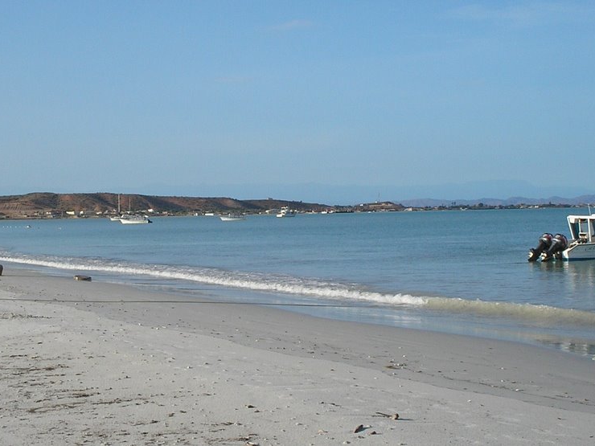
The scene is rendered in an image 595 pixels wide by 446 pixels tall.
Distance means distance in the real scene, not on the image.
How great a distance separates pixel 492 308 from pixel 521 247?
3057 centimetres

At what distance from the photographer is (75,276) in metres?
26.0

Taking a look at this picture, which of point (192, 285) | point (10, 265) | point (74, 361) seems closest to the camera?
point (74, 361)

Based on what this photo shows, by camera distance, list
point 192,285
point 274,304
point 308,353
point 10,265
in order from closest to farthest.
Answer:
1. point 308,353
2. point 274,304
3. point 192,285
4. point 10,265

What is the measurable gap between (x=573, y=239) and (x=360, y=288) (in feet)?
58.7

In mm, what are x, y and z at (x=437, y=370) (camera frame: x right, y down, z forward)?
(1919, 2025, 10030)

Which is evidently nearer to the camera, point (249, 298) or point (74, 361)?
point (74, 361)

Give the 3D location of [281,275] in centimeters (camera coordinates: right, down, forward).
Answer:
(-65, 207, 2873)

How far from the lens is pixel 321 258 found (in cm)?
3892

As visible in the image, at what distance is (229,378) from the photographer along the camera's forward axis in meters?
8.37

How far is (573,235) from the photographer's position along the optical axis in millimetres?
36733

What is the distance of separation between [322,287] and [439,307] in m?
5.69

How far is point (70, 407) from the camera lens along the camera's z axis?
22.7 ft

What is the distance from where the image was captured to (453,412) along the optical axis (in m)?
7.22

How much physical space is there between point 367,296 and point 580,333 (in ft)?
24.5

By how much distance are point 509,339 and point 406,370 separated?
4.42 m

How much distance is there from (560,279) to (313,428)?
23037 millimetres

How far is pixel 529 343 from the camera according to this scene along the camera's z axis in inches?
515

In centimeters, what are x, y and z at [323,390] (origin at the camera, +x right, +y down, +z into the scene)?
(28, 183, 794)

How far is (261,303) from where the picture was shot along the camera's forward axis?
1954 cm

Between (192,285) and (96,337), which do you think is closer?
(96,337)

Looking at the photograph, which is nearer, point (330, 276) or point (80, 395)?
point (80, 395)

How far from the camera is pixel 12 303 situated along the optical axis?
1633 centimetres
